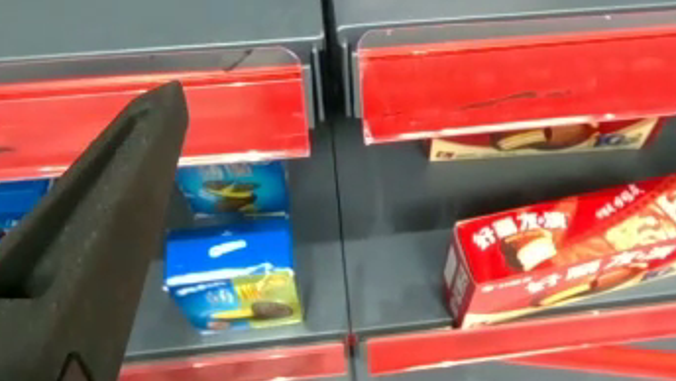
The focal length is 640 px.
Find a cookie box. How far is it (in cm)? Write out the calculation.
Position in the image: (226, 262)
Opposite edges: (165, 286), (292, 268)
Apparent size = sqrt((292 - 165)^2 + (286 - 268)^2) = 128 px
Physical size: about 10.0 cm
Distance = focal length * physical size / apparent size = 640 * 10.0 / 128 = 50.0 cm
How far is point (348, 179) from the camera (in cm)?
70.5
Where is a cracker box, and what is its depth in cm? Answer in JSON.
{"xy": [555, 252], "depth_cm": 55.1}
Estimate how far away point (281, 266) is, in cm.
51.7
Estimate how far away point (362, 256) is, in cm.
66.2
